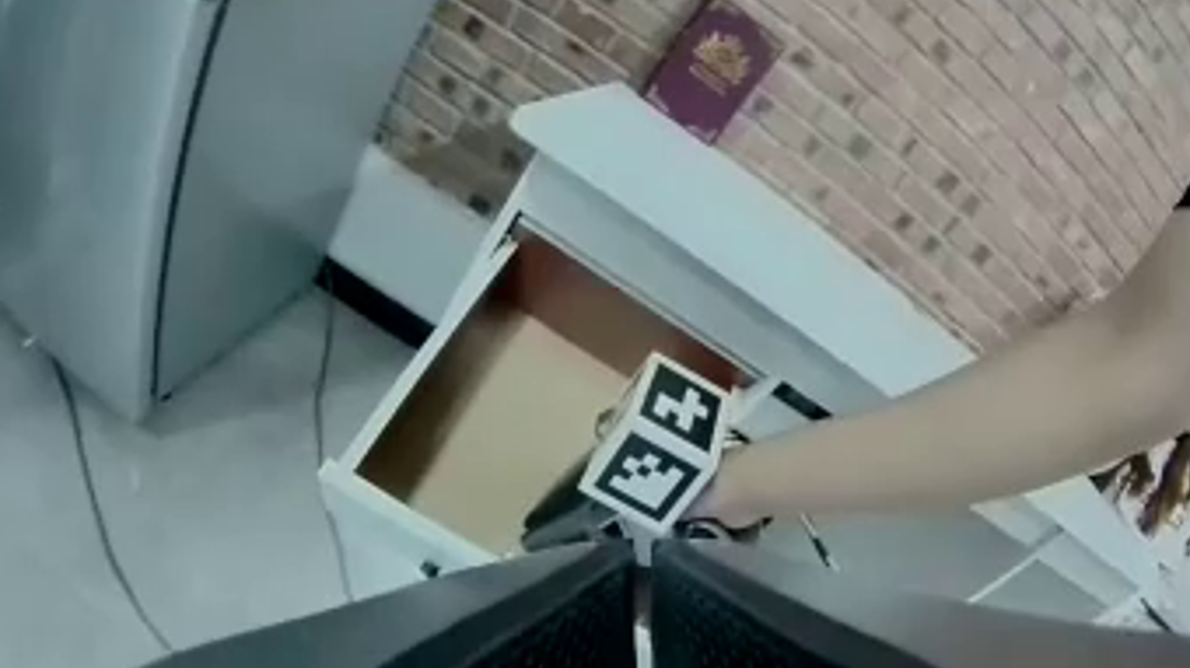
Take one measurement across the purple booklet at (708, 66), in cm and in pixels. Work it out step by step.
Real size ~ 16.4 cm
Endpoints: (670, 38), (749, 96)
Apparent size = sqrt((749 - 670)**2 + (96 - 38)**2) = 98 px
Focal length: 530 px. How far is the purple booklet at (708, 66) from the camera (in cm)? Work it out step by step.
Distance = focal length * real size / apparent size = 530 * 16.4 / 98 = 88.7 cm
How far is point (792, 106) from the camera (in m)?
0.896
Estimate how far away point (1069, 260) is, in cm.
95.1
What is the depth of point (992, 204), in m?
0.927
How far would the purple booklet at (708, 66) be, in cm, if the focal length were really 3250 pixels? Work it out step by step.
Distance = focal length * real size / apparent size = 3250 * 16.4 / 98 = 543.9 cm
